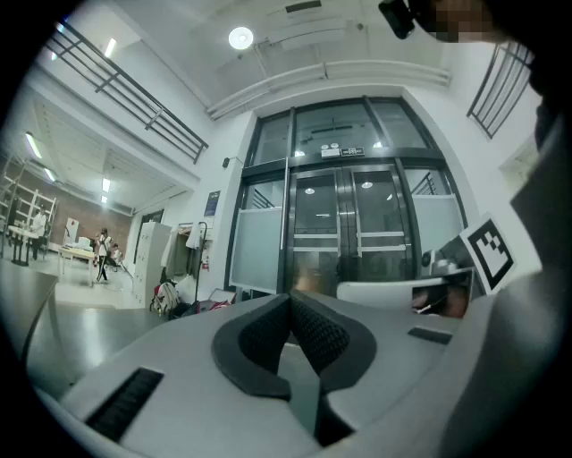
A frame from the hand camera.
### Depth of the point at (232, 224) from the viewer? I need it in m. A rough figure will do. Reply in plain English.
The camera is 2.1 m from the point at (232, 224).

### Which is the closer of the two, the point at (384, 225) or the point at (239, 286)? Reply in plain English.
Looks like the point at (384, 225).

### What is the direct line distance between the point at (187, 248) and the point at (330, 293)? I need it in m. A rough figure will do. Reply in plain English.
About 2.0 m, straight-line.

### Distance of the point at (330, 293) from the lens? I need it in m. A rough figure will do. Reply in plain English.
The depth is 1.5 m.

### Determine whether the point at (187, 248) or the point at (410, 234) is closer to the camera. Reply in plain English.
The point at (410, 234) sits closer.

